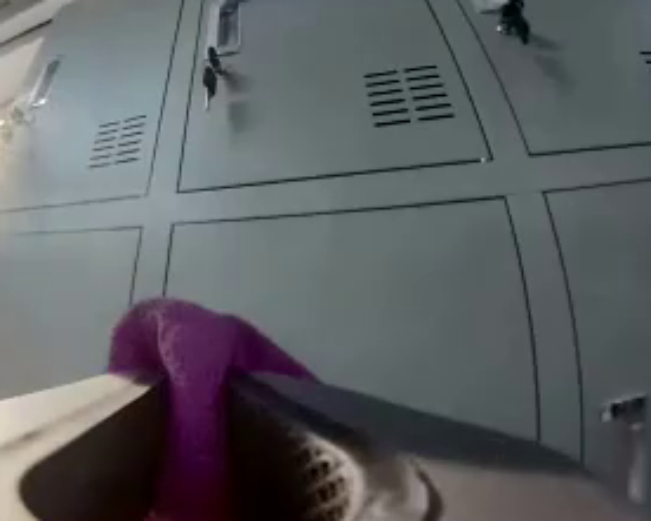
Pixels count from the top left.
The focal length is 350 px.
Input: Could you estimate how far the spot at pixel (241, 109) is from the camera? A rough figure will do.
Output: Maybe 31 centimeters.
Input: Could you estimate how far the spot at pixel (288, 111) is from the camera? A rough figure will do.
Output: Maybe 30 centimeters.
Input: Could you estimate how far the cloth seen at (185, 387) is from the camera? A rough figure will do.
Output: Maybe 10 centimeters.
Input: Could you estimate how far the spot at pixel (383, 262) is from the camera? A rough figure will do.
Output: Maybe 26 centimeters.
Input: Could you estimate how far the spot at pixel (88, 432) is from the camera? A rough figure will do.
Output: Maybe 6 centimeters.
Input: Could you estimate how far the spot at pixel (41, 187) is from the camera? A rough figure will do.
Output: Maybe 30 centimeters.
